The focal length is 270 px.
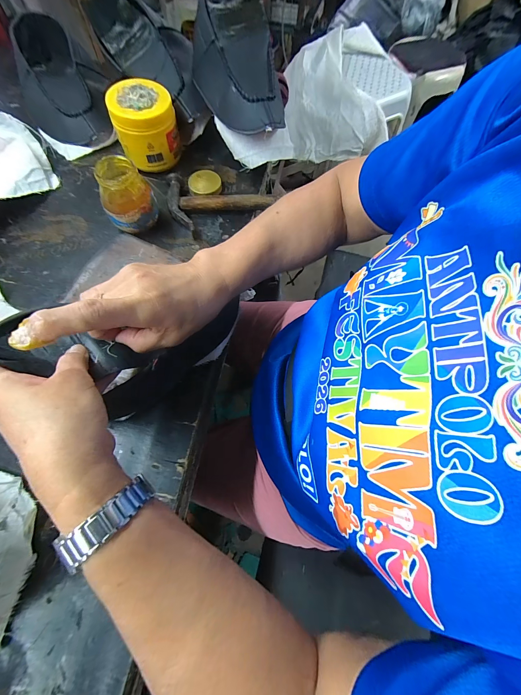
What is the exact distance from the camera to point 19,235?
1.303ft

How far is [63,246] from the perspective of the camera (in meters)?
0.394

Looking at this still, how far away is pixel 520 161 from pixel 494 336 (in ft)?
0.317

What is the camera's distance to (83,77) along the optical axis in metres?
0.469

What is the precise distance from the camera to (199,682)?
0.487 ft

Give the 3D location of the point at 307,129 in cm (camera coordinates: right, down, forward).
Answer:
(14.7, -70.3, 84.3)

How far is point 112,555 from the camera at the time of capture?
0.492 feet

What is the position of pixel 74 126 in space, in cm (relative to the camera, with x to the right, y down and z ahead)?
(-32.2, -38.5, 44.5)

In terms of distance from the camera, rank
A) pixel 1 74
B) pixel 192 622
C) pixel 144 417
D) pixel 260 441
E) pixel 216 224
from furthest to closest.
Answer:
pixel 1 74, pixel 216 224, pixel 260 441, pixel 144 417, pixel 192 622

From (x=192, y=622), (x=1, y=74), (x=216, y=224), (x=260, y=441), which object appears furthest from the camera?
(x=1, y=74)

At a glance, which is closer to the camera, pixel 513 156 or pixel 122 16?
pixel 513 156

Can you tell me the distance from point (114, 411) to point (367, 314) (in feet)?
0.917

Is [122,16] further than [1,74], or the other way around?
[1,74]

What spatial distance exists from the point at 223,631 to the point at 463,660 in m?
0.120

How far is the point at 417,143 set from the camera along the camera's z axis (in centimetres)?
22.0

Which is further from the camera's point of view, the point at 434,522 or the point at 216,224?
the point at 216,224

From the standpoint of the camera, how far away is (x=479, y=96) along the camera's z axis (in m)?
0.176

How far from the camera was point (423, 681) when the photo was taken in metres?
0.139

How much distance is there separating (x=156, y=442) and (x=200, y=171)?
0.425 meters

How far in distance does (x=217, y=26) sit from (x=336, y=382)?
0.539 meters

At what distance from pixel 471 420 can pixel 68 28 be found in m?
2.000

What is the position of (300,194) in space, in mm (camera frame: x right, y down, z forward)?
(43, -170, 293)

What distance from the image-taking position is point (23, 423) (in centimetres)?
15.8
